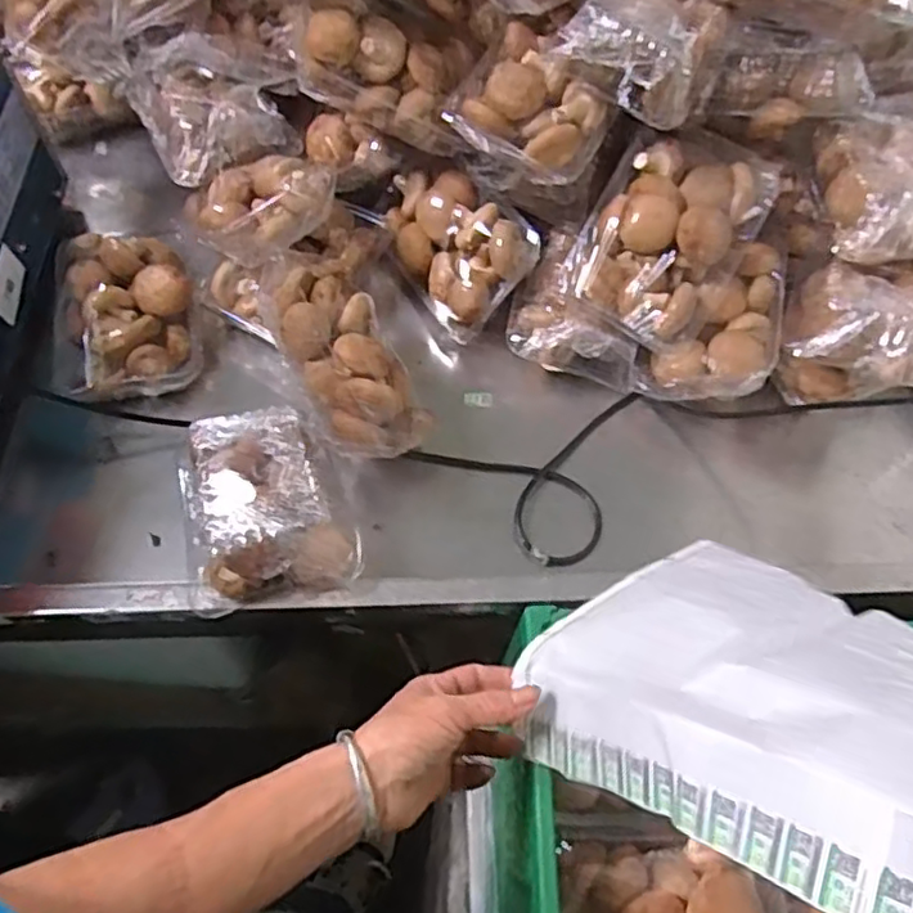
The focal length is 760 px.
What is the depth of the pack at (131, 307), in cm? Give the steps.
Endpoints: (124, 234), (124, 399)
Physical span ≈ 14.2 cm
Span in the image = 399 − 234 = 165 px
Depth = focal length × physical span / span in the image = 760 × 14.2 / 165 = 65.4 cm
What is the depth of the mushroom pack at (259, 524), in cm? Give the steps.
Endpoints: (269, 407), (269, 597)
Physical span ≈ 13.7 cm
Span in the image = 597 − 407 = 190 px
Depth = focal length × physical span / span in the image = 760 × 13.7 / 190 = 54.8 cm
